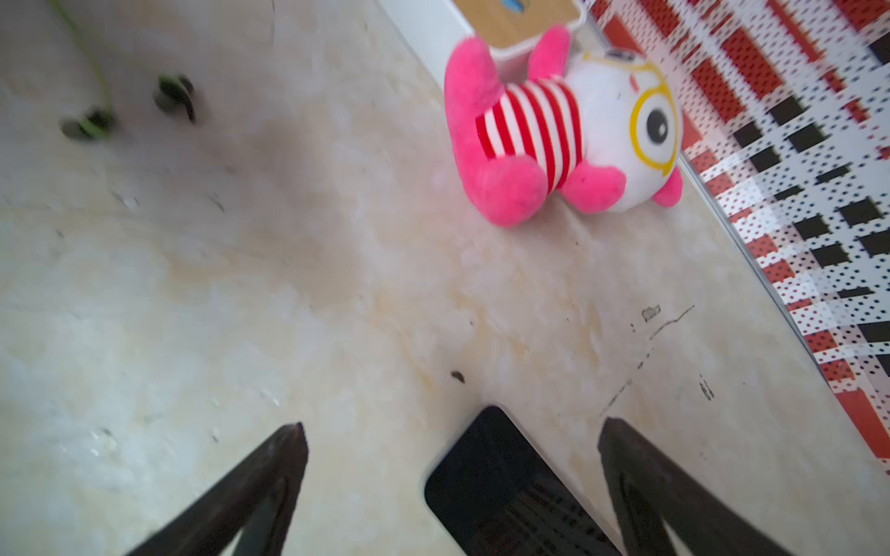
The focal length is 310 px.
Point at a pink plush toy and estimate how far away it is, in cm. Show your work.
Position in the image: (579, 132)
Edge pixels: (451, 136), (677, 109)
Apparent span = √((677 - 451)² + (136 - 109)²) = 228 px
Physical span ≈ 17.4 cm
Depth = focal length × physical span / apparent span = 310 × 17.4 / 228 = 23.7 cm
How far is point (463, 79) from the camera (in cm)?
21.1
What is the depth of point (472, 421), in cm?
21.5
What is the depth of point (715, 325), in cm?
30.1
